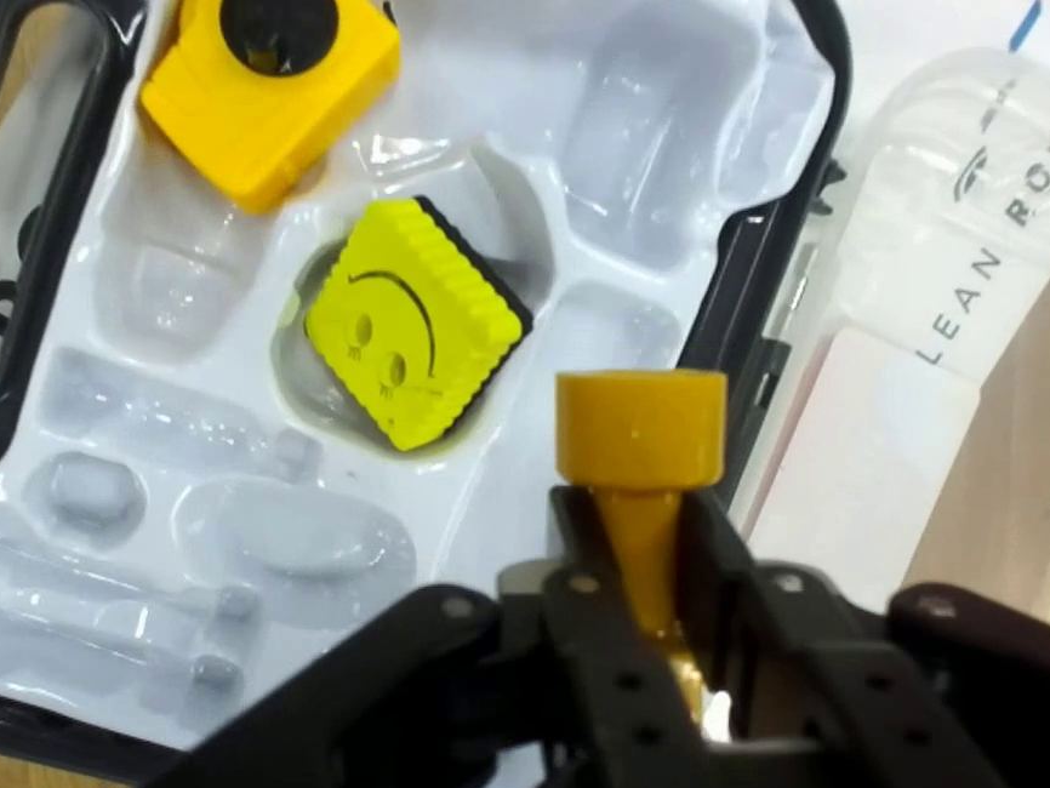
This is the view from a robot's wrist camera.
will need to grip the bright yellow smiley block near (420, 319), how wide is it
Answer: Somewhere near 5.2 centimeters.
